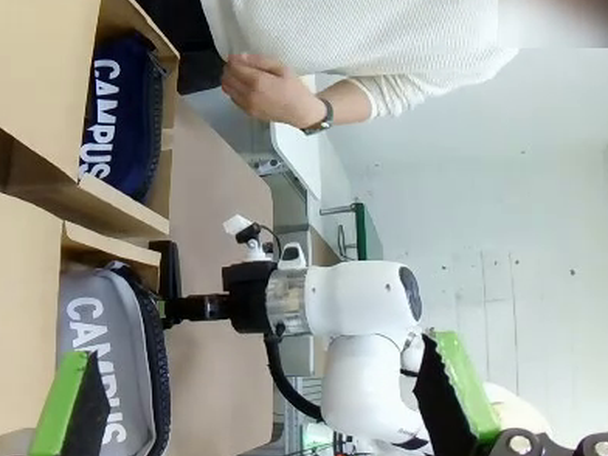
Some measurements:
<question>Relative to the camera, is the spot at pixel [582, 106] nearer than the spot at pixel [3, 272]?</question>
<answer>No.</answer>
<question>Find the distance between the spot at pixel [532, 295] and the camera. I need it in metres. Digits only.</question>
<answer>3.41</answer>
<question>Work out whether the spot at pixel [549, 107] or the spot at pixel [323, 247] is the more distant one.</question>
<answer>spot at pixel [549, 107]</answer>
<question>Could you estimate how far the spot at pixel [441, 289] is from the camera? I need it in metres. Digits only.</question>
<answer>3.56</answer>
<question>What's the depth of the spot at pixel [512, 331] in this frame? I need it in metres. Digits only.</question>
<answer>3.37</answer>
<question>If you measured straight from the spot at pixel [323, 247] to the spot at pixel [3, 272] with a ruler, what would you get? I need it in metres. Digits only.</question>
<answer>2.00</answer>
